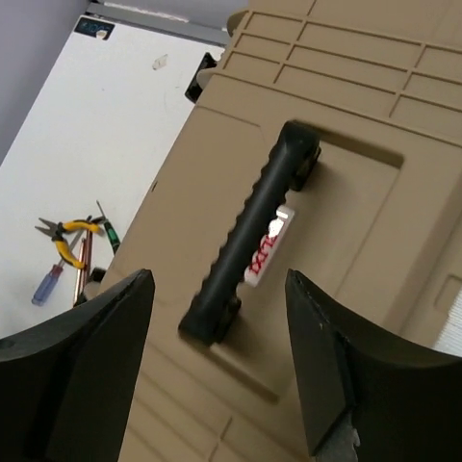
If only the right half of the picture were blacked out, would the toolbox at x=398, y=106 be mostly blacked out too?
yes
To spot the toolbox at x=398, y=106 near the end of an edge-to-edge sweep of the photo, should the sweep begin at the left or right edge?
left
